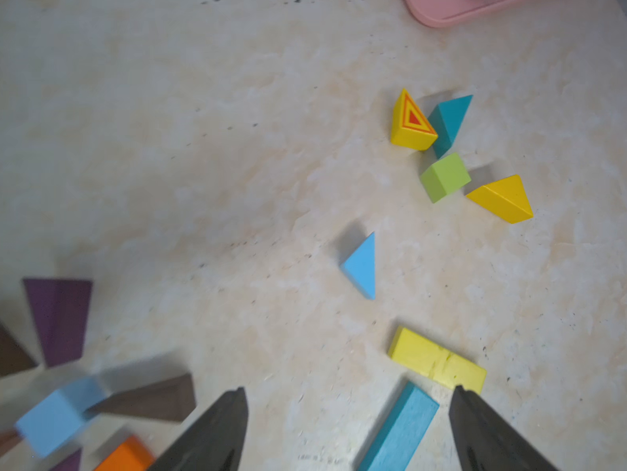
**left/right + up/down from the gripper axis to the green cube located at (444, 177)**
Shift 3.7 in right and 1.3 in up.

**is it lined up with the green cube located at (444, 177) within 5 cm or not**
nope

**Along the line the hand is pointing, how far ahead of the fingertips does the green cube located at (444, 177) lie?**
Still 7.0 in.

